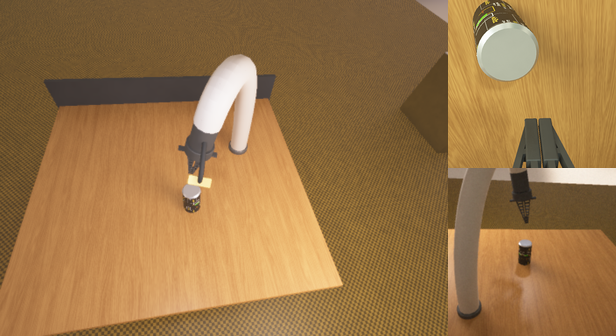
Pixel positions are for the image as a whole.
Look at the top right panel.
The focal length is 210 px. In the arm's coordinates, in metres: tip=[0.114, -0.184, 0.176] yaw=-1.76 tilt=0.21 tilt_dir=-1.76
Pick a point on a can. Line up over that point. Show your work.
Can: at (503, 42)
Going straight down, the gripper lands at: (508, 55)
Gap right in the picture ≈ -0.005 m
Gap up in the picture ≈ 0.014 m
Picture right, in the arm's axes = (cos(yaw), sin(yaw)) = (cos(-1.76), sin(-1.76)) = (-0.188, -0.982)
Picture up, in the arm's axes = (-sin(yaw), cos(yaw)) = (0.982, -0.188)
Move = gap right × picture right + gap up × picture up = -0.005 × (-0.188, -0.982) + 0.014 × (0.982, -0.188) = (0.015, 0.002) m
Goal = tip + move = (0.114, -0.184) + (0.015, 0.002) = (0.129, -0.182) m
Distance to move = √(0.015² + 0.002²) = 0.015 m
Lined up before moving (within 0.02 m)? 0.015 < 0.02, so yes
